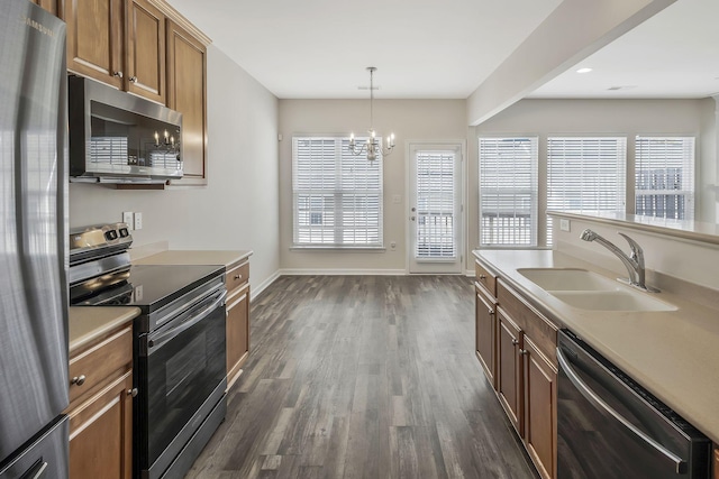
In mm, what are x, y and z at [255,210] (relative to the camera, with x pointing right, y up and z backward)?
(-1317, 370, -5656)

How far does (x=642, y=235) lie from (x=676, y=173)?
581cm

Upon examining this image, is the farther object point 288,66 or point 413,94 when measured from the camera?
point 413,94

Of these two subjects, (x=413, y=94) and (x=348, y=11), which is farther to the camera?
(x=413, y=94)

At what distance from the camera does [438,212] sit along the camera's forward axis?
6902 mm

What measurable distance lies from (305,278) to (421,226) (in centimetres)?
197

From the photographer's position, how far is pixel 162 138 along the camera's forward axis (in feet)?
8.11

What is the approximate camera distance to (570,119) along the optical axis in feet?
21.8

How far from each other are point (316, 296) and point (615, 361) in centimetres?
456

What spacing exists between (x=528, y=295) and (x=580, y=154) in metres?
5.68

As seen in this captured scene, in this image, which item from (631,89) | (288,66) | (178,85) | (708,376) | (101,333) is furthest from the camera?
(631,89)

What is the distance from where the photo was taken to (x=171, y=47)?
2.75 m

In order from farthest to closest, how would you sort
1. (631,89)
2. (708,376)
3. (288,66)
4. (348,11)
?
1. (631,89)
2. (288,66)
3. (348,11)
4. (708,376)

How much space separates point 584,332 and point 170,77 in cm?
262

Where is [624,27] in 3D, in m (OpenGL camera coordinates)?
(1.60, 1.28, -2.69)

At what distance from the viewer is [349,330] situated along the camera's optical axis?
419 cm

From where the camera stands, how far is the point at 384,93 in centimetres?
639

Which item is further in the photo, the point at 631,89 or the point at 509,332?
the point at 631,89

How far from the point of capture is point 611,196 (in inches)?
264

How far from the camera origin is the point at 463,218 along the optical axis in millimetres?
6855

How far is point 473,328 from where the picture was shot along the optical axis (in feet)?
13.9

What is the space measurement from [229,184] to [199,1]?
1.85 meters

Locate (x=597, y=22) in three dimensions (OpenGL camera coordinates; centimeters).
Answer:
(153, 140, -287)
